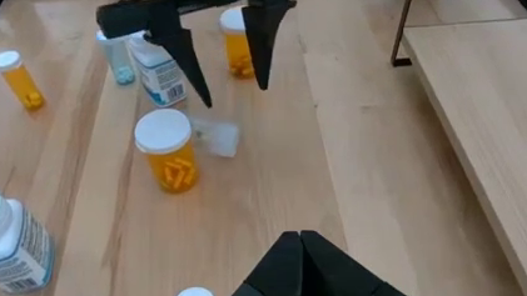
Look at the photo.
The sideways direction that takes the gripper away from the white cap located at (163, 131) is right.
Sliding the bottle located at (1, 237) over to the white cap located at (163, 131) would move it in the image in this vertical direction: up.
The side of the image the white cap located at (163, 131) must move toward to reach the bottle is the left.
